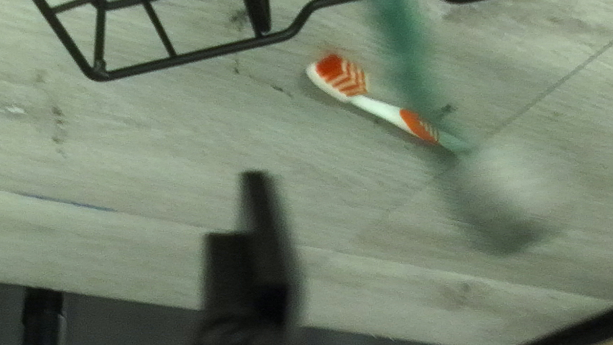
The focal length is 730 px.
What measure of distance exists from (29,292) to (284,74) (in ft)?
1.455

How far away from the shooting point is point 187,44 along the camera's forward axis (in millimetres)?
353

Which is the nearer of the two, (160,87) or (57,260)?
(160,87)

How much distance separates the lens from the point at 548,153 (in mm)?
473

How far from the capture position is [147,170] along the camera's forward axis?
1.465 ft

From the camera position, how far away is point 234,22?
34.5cm

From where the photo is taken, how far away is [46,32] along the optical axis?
0.334 m

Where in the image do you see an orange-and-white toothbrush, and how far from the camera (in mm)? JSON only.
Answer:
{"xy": [378, 103], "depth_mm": 406}

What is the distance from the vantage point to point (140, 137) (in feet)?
1.364

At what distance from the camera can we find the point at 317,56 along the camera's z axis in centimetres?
37.4

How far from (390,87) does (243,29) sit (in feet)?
0.302

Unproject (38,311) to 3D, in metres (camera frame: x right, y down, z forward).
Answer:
(-0.264, 0.138, 0.683)

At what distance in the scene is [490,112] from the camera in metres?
0.429

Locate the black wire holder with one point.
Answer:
(195,56)

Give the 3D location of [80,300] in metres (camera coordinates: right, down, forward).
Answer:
(-0.229, 0.130, 0.710)

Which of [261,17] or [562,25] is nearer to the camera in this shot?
[261,17]

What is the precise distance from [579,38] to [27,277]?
16.90 inches

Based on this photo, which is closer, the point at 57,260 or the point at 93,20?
the point at 93,20

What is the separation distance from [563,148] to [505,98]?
0.073 metres
